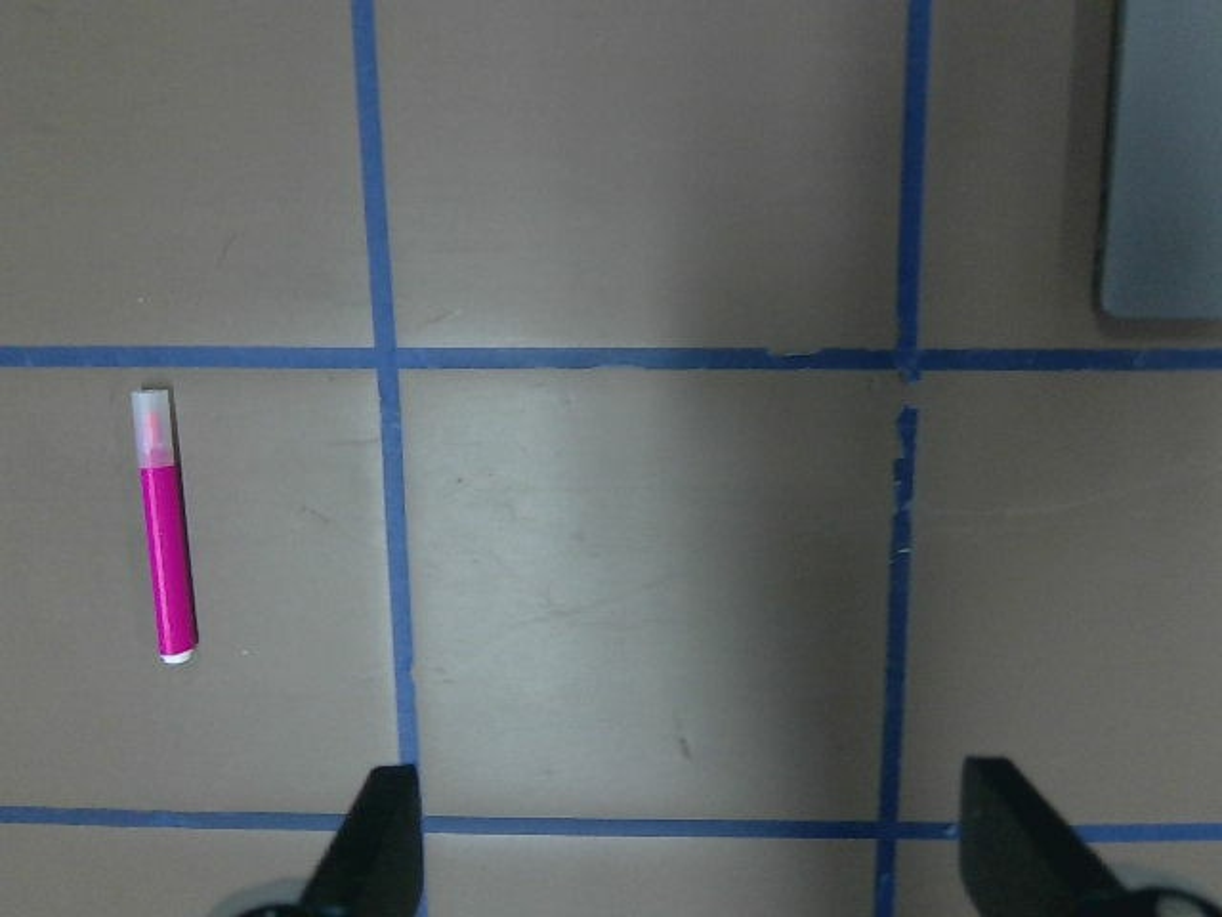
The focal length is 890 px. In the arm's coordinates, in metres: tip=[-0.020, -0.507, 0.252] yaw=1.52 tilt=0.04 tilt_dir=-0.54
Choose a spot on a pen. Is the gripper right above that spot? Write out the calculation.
Pen: pixel (168, 526)
Going straight down, the gripper lands at: (656, 500)
Error right in the picture: about -0.232 m
Error up in the picture: about -0.008 m
Picture right, in the arm's axes = (cos(yaw), sin(yaw)) = (cos(1.52), sin(1.52)) = (0.051, 0.999)
Picture up, in the arm's axes = (-sin(yaw), cos(yaw)) = (-0.999, 0.051)
Move = error right * picture right + error up * picture up = -0.232 * (0.051, 0.999) + (-0.008) * (-0.999, 0.051) = (-0.004, -0.232) m
Goal = tip + move = (-0.020, -0.507) + (-0.004, -0.232) = (-0.024, -0.739) m
Length of the move = sqrt((-0.004)^2 + (-0.232)^2) = 0.232 m
Lined up (within 0.02 m)? 0.232 >= 0.02, so no
